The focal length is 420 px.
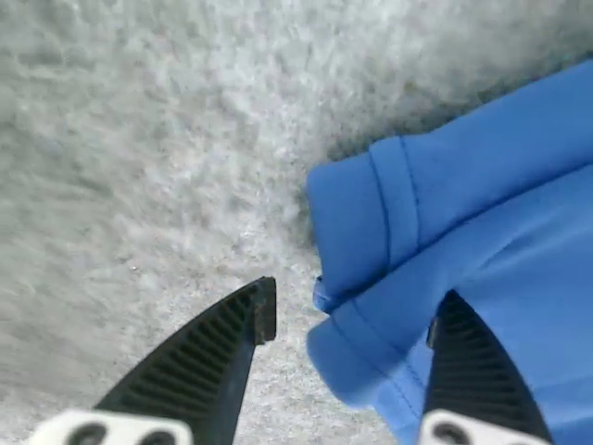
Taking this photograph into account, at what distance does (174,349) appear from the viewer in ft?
0.314

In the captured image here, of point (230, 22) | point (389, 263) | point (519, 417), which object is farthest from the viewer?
point (389, 263)

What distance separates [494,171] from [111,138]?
10.4cm

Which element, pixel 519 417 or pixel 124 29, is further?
pixel 124 29

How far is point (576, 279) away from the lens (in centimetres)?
12.3

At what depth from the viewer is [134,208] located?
0.425 ft

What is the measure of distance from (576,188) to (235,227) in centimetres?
9.6

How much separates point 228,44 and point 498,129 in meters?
0.071

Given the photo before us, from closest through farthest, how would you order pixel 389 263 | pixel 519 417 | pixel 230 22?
pixel 519 417
pixel 230 22
pixel 389 263

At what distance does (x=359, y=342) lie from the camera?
0.397 feet

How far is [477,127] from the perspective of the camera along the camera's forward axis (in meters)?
0.107

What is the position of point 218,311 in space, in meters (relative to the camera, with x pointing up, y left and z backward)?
(-0.023, 0.023, -0.111)

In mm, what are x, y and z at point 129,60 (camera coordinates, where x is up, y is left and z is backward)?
(41, 44, -105)

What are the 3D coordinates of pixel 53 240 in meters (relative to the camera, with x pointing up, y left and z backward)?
(-0.006, 0.083, -0.138)

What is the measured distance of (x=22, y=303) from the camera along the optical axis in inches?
6.12

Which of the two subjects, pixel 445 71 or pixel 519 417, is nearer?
pixel 519 417

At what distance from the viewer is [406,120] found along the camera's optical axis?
4.40 inches

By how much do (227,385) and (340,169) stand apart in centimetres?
6.1

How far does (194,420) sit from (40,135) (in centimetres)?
9.0

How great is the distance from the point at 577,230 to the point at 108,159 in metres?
0.133

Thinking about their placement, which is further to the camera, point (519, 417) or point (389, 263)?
point (389, 263)

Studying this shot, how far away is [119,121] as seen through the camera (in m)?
0.114

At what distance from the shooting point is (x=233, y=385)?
0.096 m
